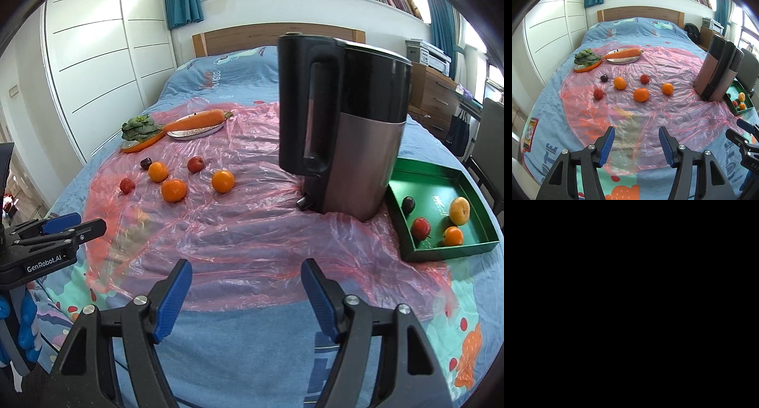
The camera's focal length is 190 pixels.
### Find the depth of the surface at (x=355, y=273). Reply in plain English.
Looks like 18.8 cm.

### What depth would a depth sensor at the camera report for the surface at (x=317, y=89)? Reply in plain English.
Close to 16.4 cm.

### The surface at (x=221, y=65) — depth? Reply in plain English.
It's roughly 101.4 cm from the lens.

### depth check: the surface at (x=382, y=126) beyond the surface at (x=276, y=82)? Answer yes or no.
No.

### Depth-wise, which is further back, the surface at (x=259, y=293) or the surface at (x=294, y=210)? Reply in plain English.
The farther one is the surface at (x=294, y=210).

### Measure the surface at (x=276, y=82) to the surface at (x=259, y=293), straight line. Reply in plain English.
About 108.9 cm apart.

